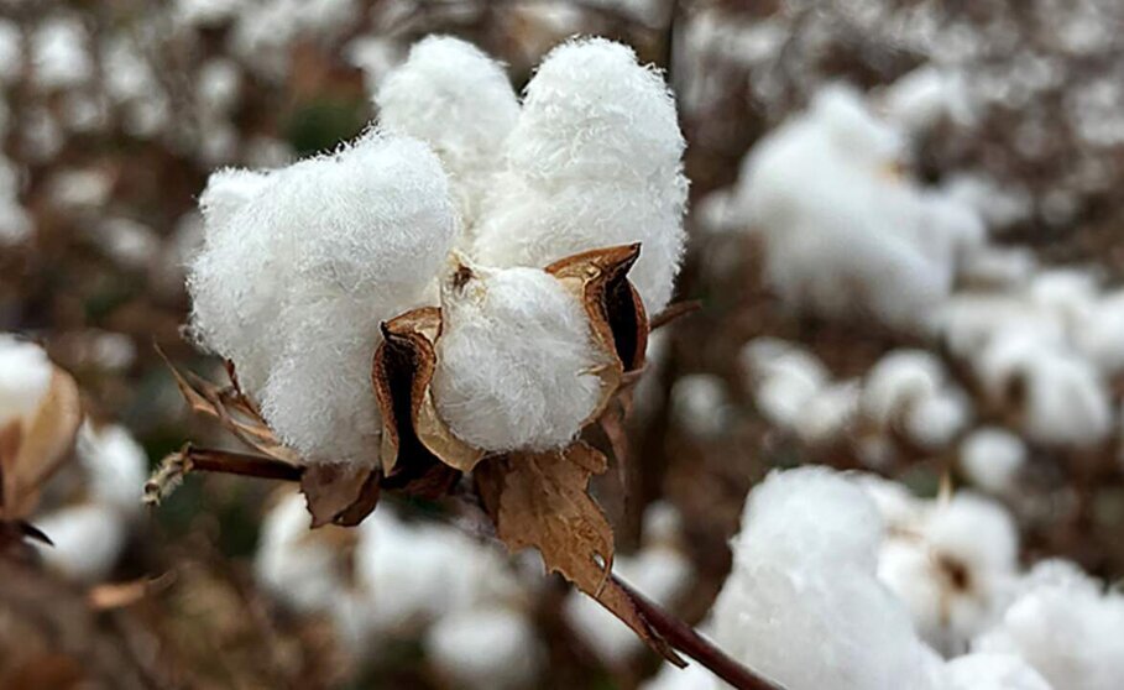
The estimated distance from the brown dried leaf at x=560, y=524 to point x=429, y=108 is 75mm.
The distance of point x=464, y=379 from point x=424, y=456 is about 17mm.
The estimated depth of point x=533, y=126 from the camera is 321mm.
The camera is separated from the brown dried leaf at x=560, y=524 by 305mm.
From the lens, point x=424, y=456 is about 306mm away.
